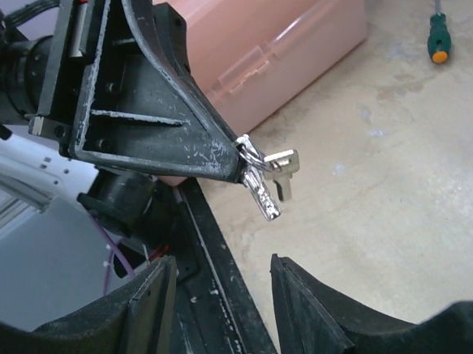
Question: how far in front of the tool tip is the key at <281, 161>, along the approach
(in centimetres) Tell me briefly.
Answer: Something like 3.7 cm.

Question: How far do I shift left or right to line up with the key at <281, 161>? (in centimetres) Tell me briefly.
Answer: About 2.6 cm right, I think.

